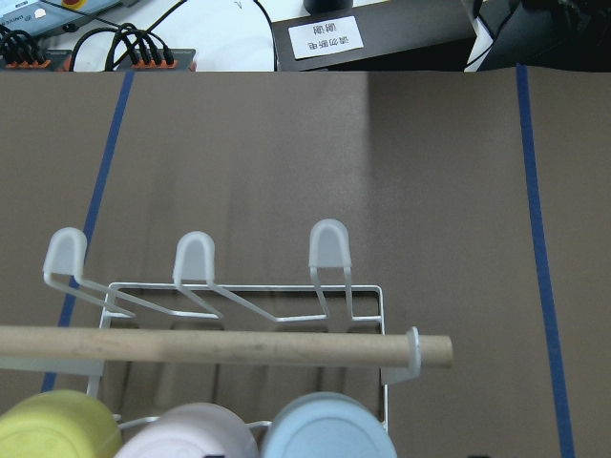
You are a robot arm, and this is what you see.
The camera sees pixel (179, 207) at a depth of 40.7 cm.
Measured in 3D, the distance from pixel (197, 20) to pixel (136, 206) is 35.2 cm.
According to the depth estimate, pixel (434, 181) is 40.1 cm from the camera.
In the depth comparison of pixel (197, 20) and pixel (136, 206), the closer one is pixel (136, 206).
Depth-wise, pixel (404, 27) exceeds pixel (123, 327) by 14.8 cm.
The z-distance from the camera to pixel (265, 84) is 45.2 cm.
